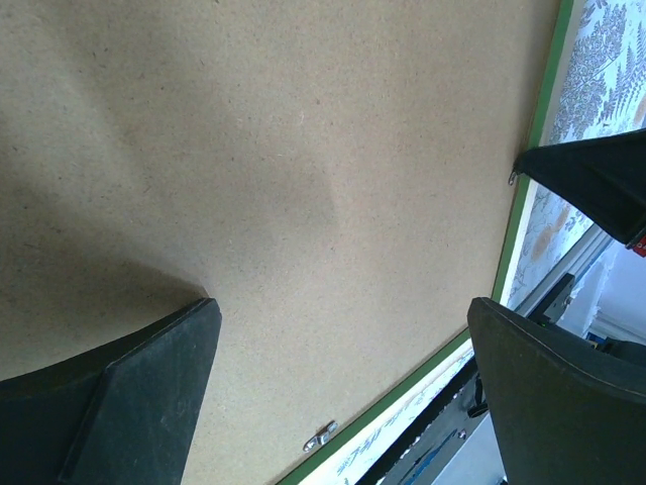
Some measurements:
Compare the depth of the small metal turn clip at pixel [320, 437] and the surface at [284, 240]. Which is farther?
the small metal turn clip at pixel [320, 437]

